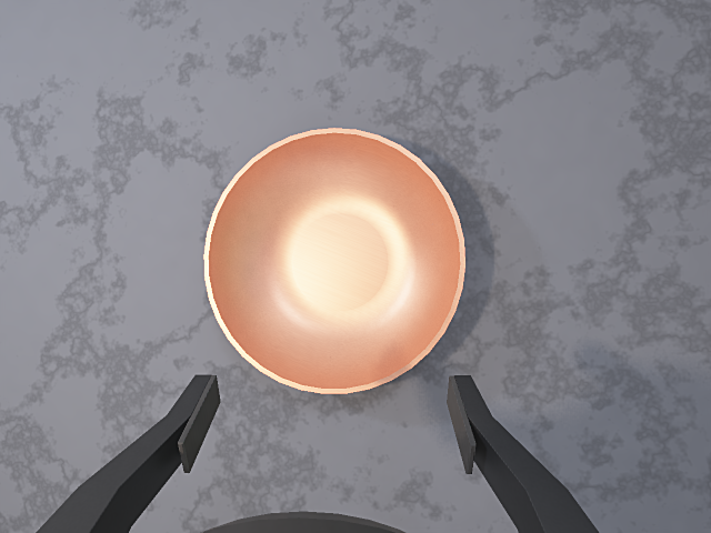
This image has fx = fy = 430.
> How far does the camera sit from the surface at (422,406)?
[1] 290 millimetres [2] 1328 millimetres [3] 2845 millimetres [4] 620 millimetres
1
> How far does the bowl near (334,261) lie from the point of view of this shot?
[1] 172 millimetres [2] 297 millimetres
2
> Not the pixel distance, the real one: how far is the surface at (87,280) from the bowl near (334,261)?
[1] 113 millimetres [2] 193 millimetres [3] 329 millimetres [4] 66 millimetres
2
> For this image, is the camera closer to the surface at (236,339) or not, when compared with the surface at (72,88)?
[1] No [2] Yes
2
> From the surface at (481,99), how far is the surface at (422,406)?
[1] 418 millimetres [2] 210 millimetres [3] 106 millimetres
2
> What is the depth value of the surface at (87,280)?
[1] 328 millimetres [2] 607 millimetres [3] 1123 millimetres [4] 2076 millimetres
1
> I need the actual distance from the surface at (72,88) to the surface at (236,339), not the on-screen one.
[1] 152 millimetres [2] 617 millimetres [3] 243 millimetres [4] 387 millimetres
3
